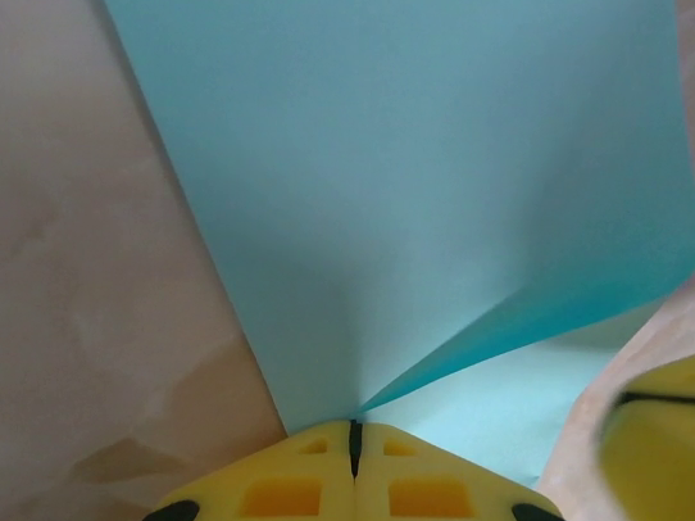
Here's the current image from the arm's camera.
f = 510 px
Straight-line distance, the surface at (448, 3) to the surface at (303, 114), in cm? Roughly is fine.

Best guess: 3cm.

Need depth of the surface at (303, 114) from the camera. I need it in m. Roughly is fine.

Around 0.07m.

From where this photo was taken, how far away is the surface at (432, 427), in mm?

It's about 104mm away.

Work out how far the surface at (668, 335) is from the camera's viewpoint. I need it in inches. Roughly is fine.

Maybe 5in.

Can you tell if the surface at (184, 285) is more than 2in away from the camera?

Yes

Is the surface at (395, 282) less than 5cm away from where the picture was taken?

No

